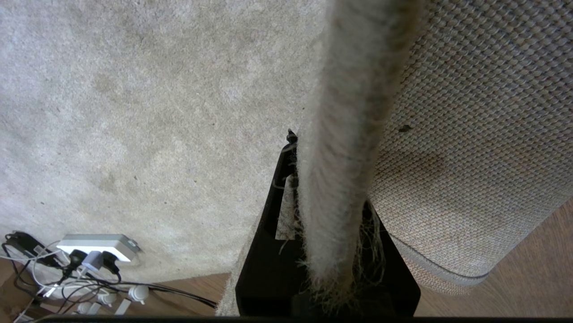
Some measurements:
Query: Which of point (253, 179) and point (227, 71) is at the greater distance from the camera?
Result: Given point (253, 179) and point (227, 71), the farther one from the lens is point (253, 179).
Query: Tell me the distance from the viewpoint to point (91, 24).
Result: In camera coordinates, point (91, 24) has a depth of 11.1 inches.
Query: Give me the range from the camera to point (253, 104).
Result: The distance between the lens and point (253, 104) is 11.8 inches.
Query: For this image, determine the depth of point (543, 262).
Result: The range from the camera to point (543, 262) is 14.1 inches.
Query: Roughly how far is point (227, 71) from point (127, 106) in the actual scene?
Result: distance from point (227, 71) to point (127, 106) is roughly 5.8 inches
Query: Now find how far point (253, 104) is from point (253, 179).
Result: The distance separating point (253, 179) and point (253, 104) is roughly 4.4 inches.
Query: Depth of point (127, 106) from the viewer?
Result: From the lens, point (127, 106) is about 13.5 inches away.
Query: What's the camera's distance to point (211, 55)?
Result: The image puts point (211, 55) at a depth of 10.8 inches.
